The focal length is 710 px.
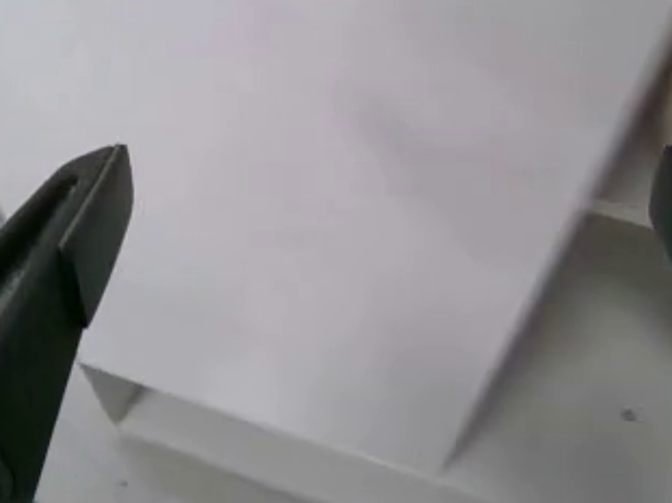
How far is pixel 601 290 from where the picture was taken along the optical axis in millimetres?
537

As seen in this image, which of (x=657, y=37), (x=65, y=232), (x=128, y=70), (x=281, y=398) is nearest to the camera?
(x=65, y=232)

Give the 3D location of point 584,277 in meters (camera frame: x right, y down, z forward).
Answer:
(0.191, 0.019, 0.544)

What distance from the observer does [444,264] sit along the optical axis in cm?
30.6

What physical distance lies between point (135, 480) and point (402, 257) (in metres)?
0.411

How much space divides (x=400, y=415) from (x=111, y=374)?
26.5 cm

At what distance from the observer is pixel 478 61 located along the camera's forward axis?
21.9 centimetres

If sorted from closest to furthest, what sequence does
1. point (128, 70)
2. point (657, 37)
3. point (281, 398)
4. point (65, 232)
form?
point (65, 232) < point (657, 37) < point (128, 70) < point (281, 398)

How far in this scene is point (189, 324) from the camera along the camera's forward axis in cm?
43.2

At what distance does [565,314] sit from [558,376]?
5.0 cm

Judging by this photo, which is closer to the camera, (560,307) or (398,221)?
(398,221)

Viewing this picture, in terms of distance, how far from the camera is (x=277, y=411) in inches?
19.65

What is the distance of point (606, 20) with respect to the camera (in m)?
0.195

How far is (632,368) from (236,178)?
34.3 centimetres

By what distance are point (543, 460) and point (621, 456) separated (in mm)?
52

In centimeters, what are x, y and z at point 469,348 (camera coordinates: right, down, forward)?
(6.6, 4.8, 35.5)

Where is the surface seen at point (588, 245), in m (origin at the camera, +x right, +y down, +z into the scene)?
(0.200, -0.006, 0.558)

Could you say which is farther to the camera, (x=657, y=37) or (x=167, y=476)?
(x=167, y=476)

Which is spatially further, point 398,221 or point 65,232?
point 398,221

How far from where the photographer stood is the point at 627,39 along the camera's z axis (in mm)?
197

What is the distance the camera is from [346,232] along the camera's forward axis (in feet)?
1.017

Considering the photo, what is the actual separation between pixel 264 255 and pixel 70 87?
0.382 ft

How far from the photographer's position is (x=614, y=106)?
216 millimetres
